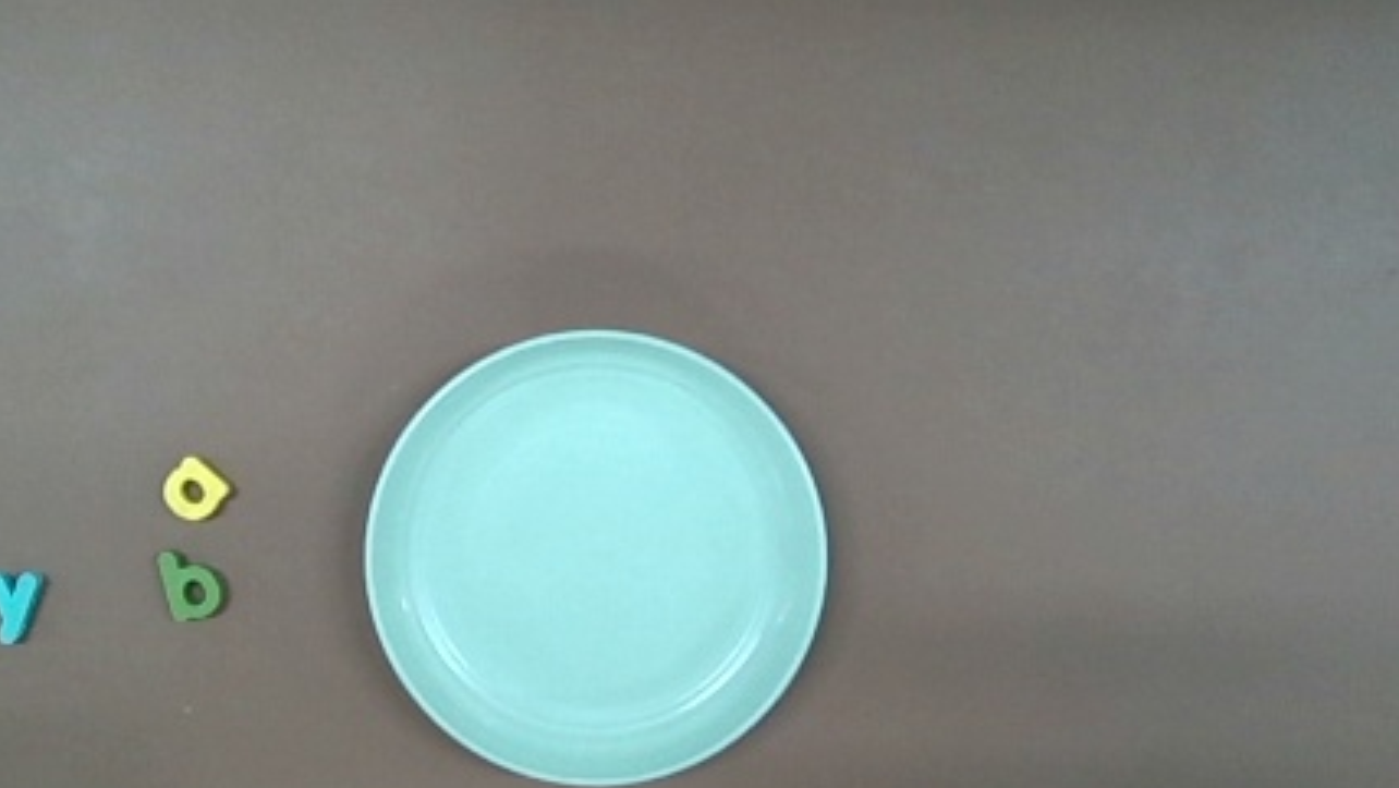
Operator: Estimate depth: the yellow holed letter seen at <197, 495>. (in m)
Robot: approx. 0.574 m
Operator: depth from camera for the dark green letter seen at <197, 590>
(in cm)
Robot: approx. 57.9 cm
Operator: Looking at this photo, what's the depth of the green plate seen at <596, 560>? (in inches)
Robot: approx. 22.3 in
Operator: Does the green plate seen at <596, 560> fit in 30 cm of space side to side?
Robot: yes
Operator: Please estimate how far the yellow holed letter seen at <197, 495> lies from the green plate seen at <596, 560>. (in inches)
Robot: approx. 7.2 in
